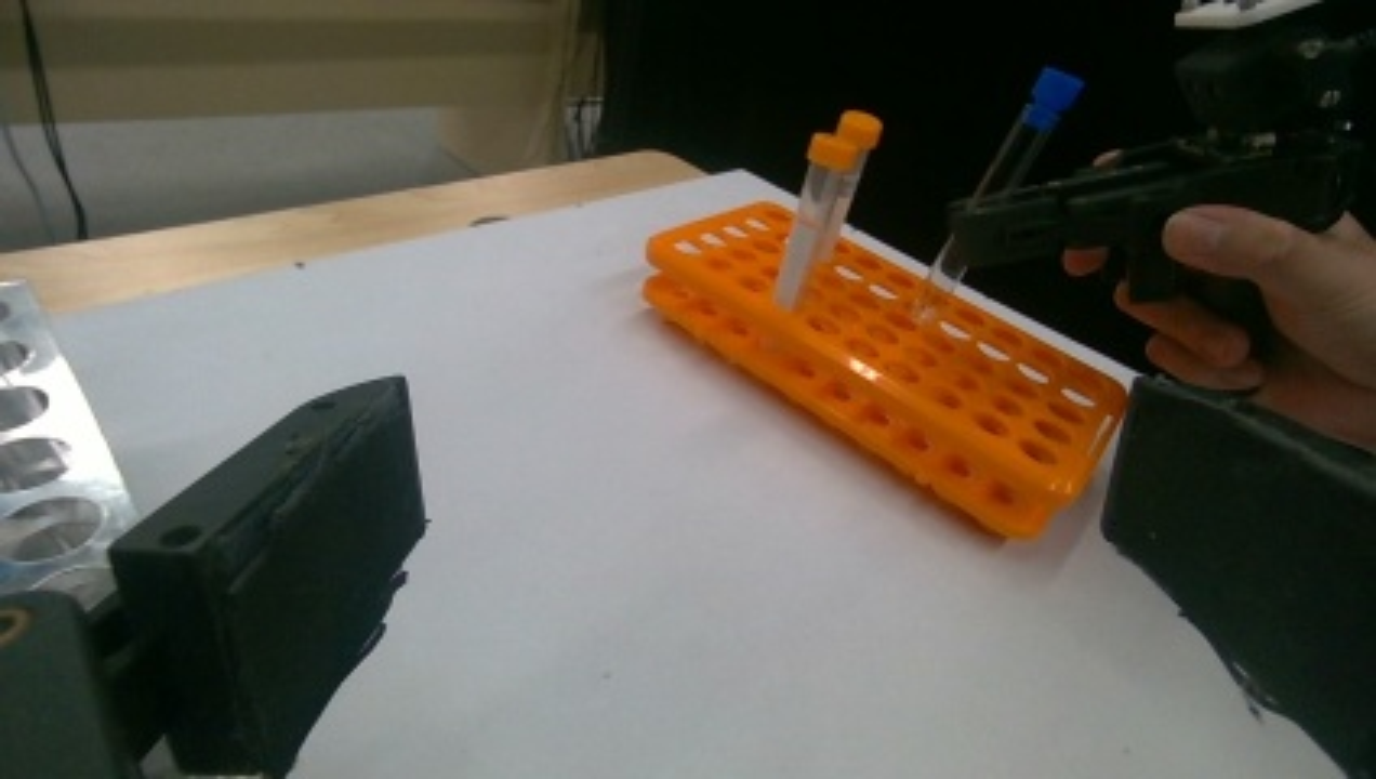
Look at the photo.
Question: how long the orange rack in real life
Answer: 240 mm.

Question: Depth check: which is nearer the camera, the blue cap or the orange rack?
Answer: The blue cap.

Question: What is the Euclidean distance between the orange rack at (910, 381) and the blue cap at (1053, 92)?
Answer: 135 mm.

